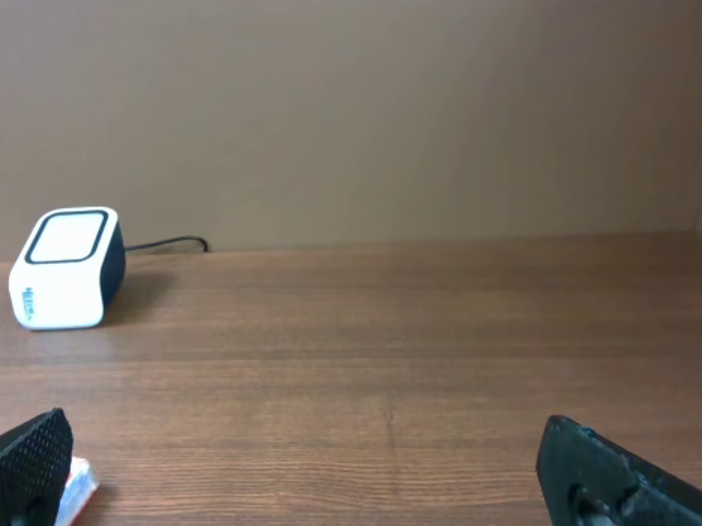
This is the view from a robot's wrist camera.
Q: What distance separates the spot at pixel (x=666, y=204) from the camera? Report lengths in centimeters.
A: Depth: 65.3 cm.
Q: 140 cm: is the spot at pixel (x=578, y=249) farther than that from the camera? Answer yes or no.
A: No
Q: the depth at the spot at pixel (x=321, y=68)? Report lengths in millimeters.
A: Roughly 540 mm.
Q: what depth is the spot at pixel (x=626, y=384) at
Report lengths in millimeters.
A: 396 mm.
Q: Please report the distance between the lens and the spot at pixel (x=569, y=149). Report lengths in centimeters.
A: 60.9 cm or so.
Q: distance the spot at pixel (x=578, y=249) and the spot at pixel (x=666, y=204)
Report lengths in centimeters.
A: Estimated: 13.8 cm.
